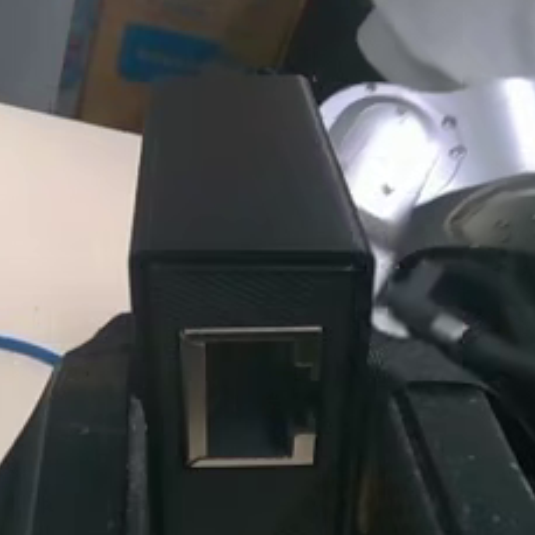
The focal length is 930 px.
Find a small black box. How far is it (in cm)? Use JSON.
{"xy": [248, 246], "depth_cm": 7.5}
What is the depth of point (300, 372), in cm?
7.8
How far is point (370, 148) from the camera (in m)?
0.327
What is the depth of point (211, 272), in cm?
7.5
